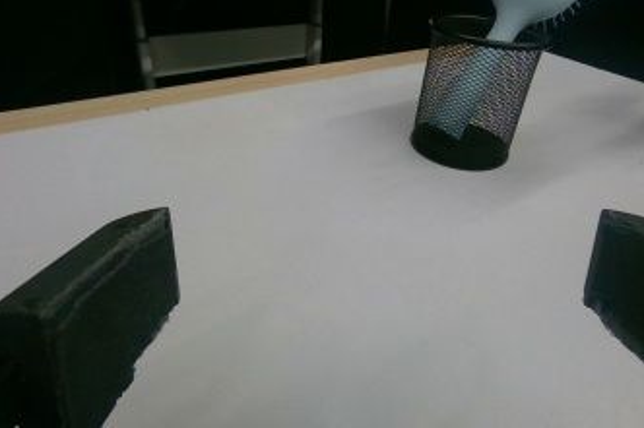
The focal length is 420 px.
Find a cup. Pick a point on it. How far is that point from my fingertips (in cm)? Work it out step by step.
Where the fingertips would meet: pixel (379, 223), depth ≈ 11.4 cm
Cup: pixel (478, 74), depth ≈ 29.0 cm
Forward = object depth - fingertip depth = 29.0 - 11.4 = 17.6 cm
Right of the fingertips ≈ 8.3 cm
Down from the fingertips ≈ -9.1 cm
Total distance = √(forward² + right² + down²) = √(17.6² + 8.3² + (-9.1)²) = 21.5 cm
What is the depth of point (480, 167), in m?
0.33
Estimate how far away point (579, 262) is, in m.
0.26
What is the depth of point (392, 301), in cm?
21.9
